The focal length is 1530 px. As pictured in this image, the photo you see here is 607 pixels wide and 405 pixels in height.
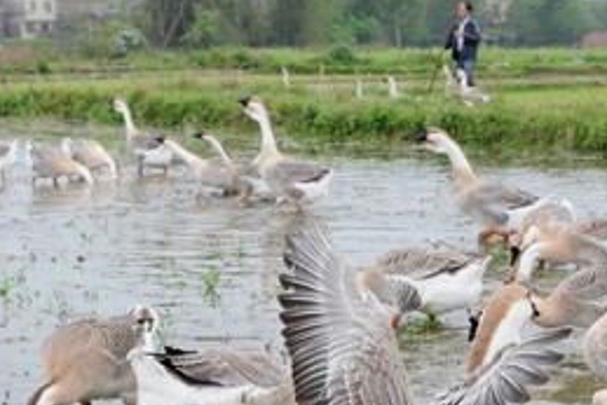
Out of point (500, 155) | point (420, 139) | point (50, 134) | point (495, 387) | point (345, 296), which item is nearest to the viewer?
point (495, 387)

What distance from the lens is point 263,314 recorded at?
11804 mm

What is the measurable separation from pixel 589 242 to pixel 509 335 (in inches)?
275

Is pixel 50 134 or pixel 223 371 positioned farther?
pixel 50 134

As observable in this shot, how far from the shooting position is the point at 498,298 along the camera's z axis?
6.31 m

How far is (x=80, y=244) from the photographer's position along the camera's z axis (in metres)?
16.5

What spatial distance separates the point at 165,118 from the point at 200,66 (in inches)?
849

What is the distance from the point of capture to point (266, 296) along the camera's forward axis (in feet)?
41.7

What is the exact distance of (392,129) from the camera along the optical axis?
2847 cm

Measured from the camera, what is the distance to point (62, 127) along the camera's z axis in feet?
113

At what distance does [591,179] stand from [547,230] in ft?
25.4

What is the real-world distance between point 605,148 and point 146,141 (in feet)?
23.9

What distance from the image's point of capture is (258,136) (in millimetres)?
29893

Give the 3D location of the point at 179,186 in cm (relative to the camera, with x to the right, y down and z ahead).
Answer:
(-188, -24, 2334)

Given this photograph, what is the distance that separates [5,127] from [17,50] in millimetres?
31017

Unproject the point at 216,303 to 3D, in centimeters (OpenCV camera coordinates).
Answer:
(-70, 81, 1235)

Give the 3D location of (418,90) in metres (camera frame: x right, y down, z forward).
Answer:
(2.86, -2.79, 38.23)

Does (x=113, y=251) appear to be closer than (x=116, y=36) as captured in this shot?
Yes

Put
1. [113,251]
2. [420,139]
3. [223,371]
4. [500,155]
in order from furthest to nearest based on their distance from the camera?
[500,155], [420,139], [113,251], [223,371]

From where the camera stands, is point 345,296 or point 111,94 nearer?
point 345,296

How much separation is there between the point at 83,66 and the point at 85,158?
32.6m

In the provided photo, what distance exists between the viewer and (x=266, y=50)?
69.1 metres

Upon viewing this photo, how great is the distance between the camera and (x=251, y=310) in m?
12.0
